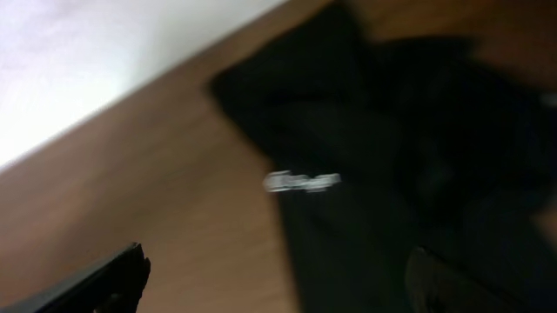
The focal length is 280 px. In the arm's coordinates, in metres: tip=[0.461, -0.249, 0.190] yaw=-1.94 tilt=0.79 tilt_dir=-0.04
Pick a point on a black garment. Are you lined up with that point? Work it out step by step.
Black garment: pixel (392, 114)
Where the gripper would land if lowered straight down: (339, 249)
Offset right in the image ≈ 0.062 m
Offset up in the image ≈ 0.131 m
Image right, in the arm's axes = (cos(yaw), sin(yaw)) = (cos(-1.94), sin(-1.94)) = (-0.361, -0.933)
Image up, in the arm's axes = (-sin(yaw), cos(yaw)) = (0.933, -0.361)
Move = offset right × image right + offset up × image up = 0.062 × (-0.361, -0.933) + 0.131 × (0.933, -0.361) = (0.100, -0.105) m
New position = tip + move = (0.461, -0.249) + (0.100, -0.105) = (0.561, -0.354) m
Length of the move = √(0.100² + (-0.105)²) = 0.145 m
Lined up (within 0.02 m)? 0.145 ≥ 0.02, so no
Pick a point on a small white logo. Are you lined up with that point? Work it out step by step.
Small white logo: pixel (281, 182)
Where the gripper would land if lowered straight down: (339, 249)
Offset right in the image ≈ -0.058 m
Offset up in the image ≈ 0.070 m
Image right, in the arm's axes = (cos(yaw), sin(yaw)) = (cos(-1.94), sin(-1.94)) = (-0.361, -0.933)
Image up, in the arm's axes = (-sin(yaw), cos(yaw)) = (0.933, -0.361)
Move = offset right × image right + offset up × image up = -0.058 × (-0.361, -0.933) + 0.070 × (0.933, -0.361) = (0.086, 0.029) m
New position = tip + move = (0.461, -0.249) + (0.086, 0.029) = (0.547, -0.220) m
Length of the move = √(0.086² + 0.029²) = 0.091 m
Lined up (within 0.02 m)? 0.091 ≥ 0.02, so no
